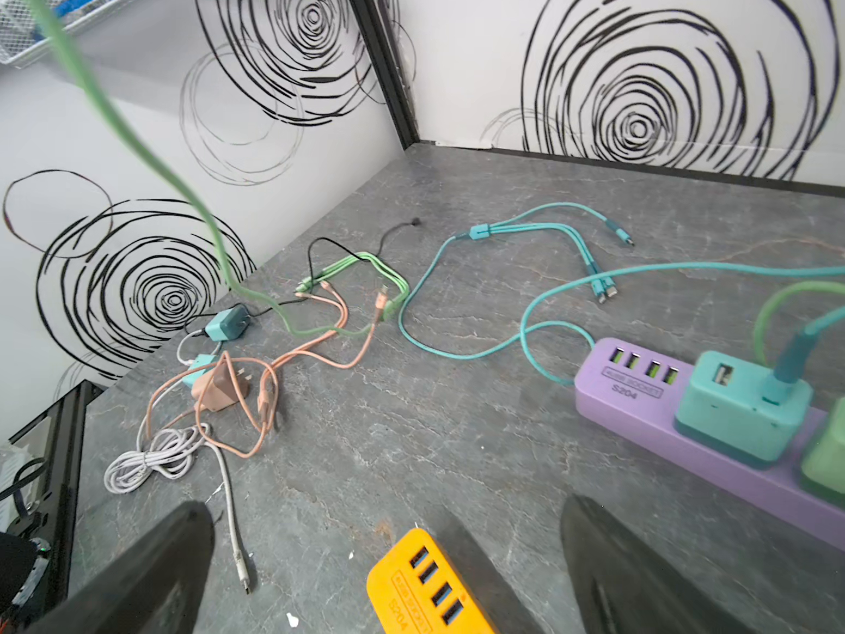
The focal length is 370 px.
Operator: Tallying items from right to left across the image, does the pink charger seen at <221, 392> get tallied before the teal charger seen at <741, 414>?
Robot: no
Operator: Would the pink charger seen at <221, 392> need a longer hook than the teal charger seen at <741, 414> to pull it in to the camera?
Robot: yes
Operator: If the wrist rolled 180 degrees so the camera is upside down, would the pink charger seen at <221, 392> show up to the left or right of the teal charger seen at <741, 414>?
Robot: right
